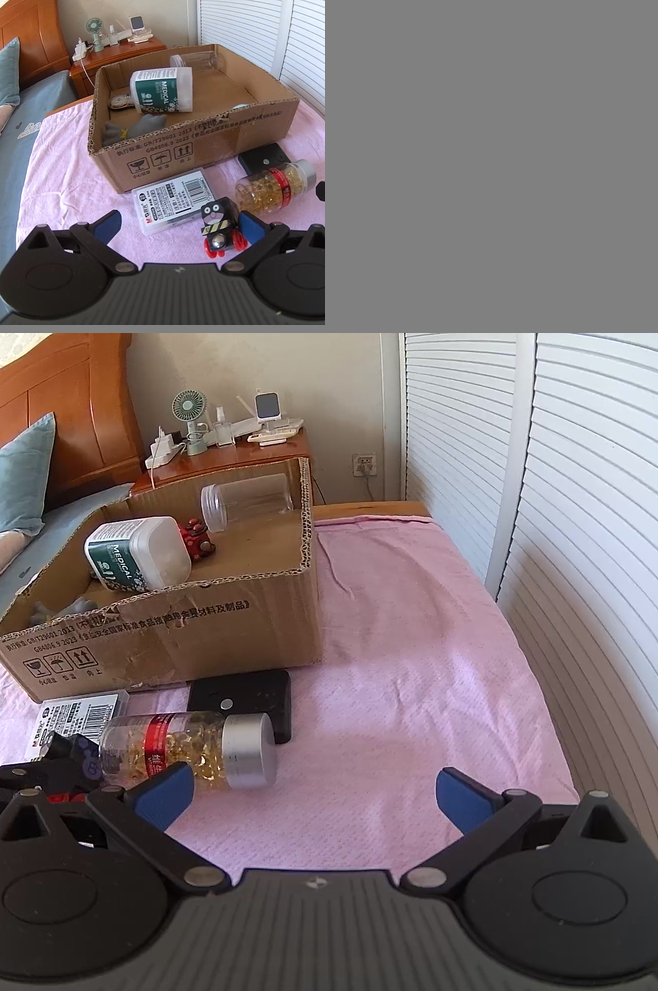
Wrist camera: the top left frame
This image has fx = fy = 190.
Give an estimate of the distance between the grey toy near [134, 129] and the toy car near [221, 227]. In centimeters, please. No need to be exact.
~14cm
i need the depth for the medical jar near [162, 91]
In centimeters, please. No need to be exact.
That's 23cm.
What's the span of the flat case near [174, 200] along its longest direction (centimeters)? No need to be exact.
Approximately 8cm.
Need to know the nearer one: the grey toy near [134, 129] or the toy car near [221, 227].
the toy car
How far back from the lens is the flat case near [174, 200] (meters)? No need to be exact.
The depth is 0.19m.
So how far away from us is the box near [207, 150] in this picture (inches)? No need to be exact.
Maybe 8in.
